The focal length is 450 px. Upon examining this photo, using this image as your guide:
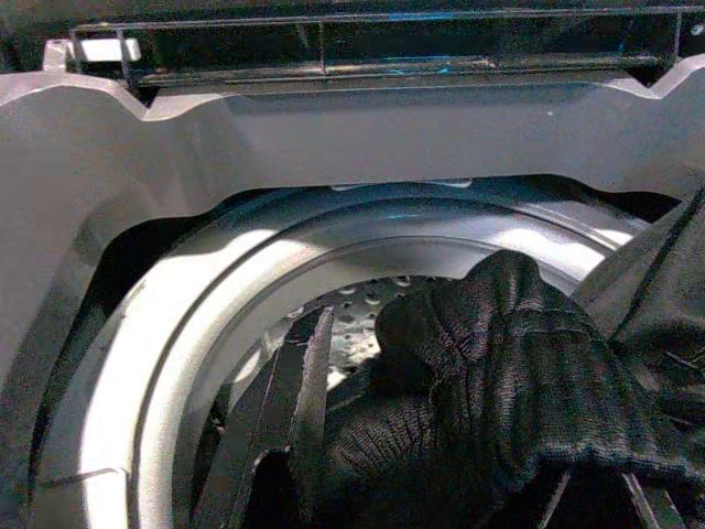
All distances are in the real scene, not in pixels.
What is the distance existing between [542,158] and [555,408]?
29.1cm

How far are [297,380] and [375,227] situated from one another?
0.322 meters

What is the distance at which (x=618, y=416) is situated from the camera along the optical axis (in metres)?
0.060

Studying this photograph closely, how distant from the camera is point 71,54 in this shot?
0.797ft

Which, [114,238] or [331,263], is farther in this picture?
[331,263]

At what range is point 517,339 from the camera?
78mm

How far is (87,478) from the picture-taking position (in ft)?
0.755

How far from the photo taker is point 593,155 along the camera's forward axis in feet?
1.013

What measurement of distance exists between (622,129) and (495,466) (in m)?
0.295

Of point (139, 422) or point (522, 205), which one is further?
point (522, 205)

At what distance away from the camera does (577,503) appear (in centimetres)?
6.0

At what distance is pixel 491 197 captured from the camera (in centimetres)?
38.3

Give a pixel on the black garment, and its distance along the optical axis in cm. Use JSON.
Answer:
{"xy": [485, 386], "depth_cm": 7.7}

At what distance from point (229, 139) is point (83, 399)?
17.3 cm

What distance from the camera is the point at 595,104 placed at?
28.3cm

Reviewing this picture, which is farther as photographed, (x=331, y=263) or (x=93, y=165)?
(x=331, y=263)

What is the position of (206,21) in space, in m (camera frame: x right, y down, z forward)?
(-0.084, -0.135, 0.248)

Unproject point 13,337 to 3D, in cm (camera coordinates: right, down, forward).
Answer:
(-14.6, 3.2, 18.8)

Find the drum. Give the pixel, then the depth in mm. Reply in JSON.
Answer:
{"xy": [165, 363], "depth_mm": 286}
